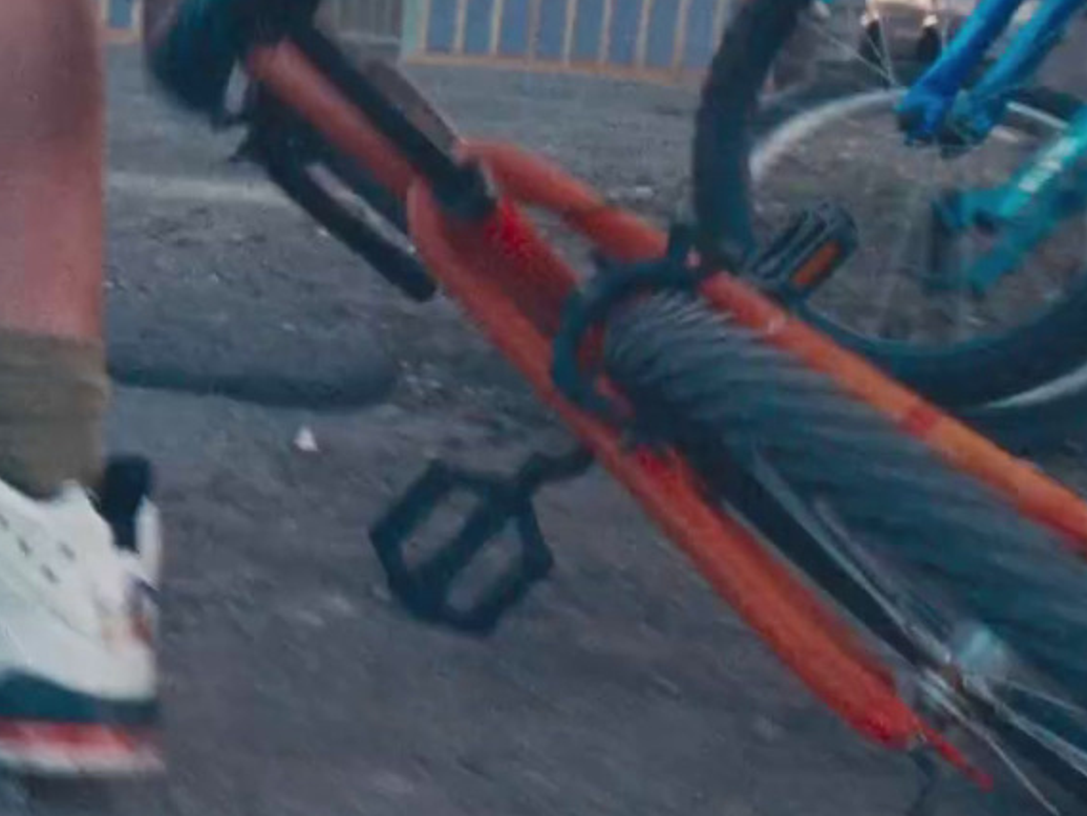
Input: What's the grasp width for the bicycle frame at 530,314?
Output: 0.3 ft
Input: For my depth test, please say which of the bicycle frame at 530,314 and the bicycle wheel at 1063,667 is the farther object.
Output: the bicycle frame
Input: distance camera the fallen orange bicycle at 782,488
Output: 4.2 ft
